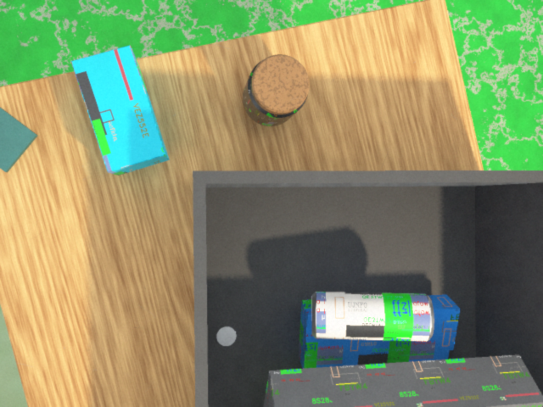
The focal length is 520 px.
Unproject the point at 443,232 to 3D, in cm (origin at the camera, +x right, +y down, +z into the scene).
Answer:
(23.8, 4.1, 71.4)

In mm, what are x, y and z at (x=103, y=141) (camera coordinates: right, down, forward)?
(-188, -70, 575)

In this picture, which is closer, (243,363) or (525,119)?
(243,363)

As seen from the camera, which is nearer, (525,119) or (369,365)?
(369,365)

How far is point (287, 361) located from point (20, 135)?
0.44m

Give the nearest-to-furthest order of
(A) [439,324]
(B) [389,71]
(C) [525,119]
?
(A) [439,324]
(B) [389,71]
(C) [525,119]

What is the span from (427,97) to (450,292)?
0.27 m

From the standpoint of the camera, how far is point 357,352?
649mm

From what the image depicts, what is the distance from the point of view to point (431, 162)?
28.09 inches

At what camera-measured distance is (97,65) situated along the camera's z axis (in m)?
0.57

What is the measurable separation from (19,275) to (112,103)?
24.8 cm

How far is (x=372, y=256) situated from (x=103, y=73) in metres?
0.41

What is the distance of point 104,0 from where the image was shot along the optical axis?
1328 mm

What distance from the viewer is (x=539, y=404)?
53.7 cm

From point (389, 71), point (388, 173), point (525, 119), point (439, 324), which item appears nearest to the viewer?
point (388, 173)

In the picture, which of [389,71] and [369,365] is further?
[389,71]

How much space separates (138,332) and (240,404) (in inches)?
6.40

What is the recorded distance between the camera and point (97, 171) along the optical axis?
2.135 feet

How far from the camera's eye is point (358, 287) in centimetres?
69.7

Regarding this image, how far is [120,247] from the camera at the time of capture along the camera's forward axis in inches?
25.80

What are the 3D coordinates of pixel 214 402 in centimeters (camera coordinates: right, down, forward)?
(-7.4, 25.9, 67.0)

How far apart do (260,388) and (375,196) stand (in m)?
0.30

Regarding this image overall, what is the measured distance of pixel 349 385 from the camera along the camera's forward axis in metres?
0.53
